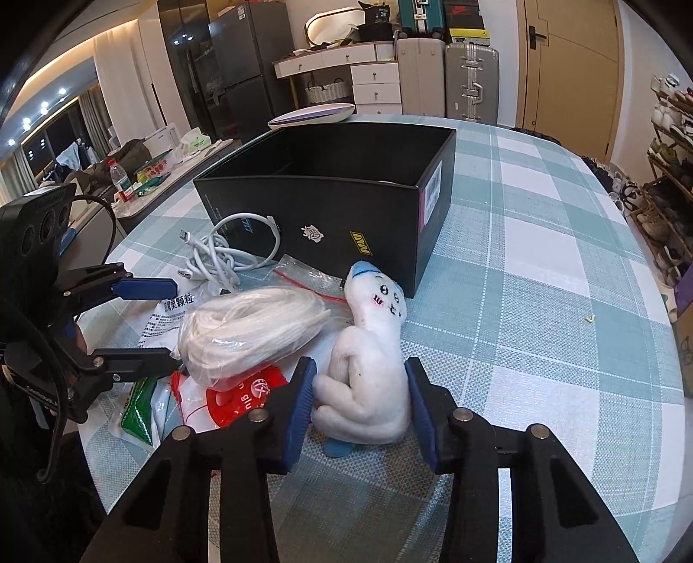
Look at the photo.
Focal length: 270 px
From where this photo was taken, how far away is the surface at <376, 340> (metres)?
0.112 metres
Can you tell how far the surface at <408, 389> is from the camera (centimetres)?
10.1 centimetres
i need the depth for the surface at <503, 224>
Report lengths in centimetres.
20.2 centimetres
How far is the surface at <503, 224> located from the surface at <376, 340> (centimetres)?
17.0 centimetres
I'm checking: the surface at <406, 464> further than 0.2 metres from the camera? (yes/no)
No
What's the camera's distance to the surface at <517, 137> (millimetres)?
370 millimetres
